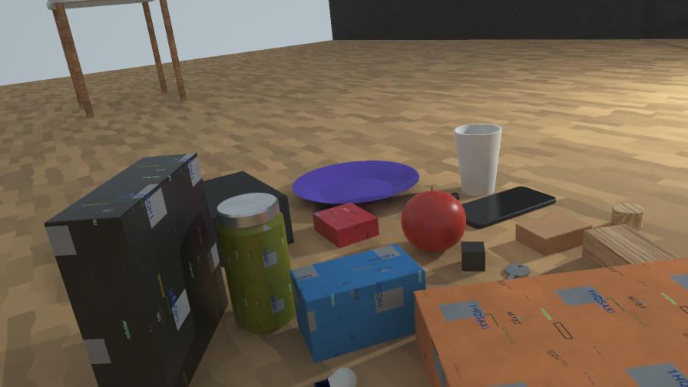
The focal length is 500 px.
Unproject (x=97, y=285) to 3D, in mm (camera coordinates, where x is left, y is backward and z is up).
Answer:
(191, -388, -71)

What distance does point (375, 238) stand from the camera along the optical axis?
0.72m

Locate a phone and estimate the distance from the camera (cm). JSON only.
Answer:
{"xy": [504, 206], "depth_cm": 75.9}

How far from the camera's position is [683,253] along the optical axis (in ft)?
1.96

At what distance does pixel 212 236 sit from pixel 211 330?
0.10 m

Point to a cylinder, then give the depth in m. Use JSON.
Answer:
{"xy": [627, 215], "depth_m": 0.655}

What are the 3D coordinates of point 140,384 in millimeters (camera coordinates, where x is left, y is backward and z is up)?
(171, -421, -160)

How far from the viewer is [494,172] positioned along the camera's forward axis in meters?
0.82

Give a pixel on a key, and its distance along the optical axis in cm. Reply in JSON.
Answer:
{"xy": [517, 271], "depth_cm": 58.8}

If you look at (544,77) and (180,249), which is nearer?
(180,249)

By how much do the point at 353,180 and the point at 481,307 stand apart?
0.54 m

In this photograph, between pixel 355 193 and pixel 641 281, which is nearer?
pixel 641 281

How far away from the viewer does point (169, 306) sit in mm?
435

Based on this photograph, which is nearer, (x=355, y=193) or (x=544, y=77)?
(x=355, y=193)

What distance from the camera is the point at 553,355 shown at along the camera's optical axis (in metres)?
0.37

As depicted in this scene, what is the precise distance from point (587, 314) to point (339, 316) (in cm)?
21.4

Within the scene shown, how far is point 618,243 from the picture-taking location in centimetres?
56.0

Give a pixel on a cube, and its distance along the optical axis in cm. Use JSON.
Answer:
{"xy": [473, 256], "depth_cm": 59.8}

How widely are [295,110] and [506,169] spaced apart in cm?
94.9

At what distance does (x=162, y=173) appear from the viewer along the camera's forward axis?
0.46 meters

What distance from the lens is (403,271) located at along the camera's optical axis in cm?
48.5
